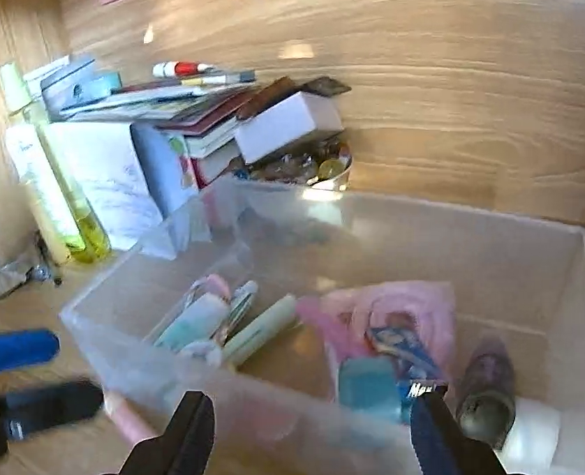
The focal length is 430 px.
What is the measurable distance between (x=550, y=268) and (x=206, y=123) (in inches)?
10.80

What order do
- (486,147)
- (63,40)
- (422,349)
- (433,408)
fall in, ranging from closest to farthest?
1. (433,408)
2. (422,349)
3. (486,147)
4. (63,40)

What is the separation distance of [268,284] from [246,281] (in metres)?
0.020

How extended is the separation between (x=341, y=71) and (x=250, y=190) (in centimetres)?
15.2

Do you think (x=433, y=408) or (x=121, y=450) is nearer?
(x=433, y=408)

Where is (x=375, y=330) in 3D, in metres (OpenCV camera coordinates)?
(0.045, 0.049, 0.224)

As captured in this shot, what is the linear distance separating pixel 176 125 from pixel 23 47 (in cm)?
28.5

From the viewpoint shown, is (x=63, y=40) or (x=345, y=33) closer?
(x=345, y=33)

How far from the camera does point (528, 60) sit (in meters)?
0.292

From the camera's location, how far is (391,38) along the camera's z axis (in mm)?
336

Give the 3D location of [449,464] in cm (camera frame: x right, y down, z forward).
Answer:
(3.3, 4.7, 7.7)

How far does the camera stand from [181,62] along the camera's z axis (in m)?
0.422

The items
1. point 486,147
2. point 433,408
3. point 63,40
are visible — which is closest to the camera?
point 433,408

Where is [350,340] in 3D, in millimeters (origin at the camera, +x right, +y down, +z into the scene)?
(32, 55, 228)

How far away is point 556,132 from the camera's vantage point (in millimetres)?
310

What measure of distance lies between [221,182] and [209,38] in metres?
0.192

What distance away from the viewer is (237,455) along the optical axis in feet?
0.676

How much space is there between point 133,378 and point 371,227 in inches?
6.73

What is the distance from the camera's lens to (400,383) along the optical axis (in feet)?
0.519

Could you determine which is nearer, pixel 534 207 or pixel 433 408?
pixel 433 408

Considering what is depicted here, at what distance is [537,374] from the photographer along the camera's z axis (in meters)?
0.215

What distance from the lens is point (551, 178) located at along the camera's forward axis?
0.331m

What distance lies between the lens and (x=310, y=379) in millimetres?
237
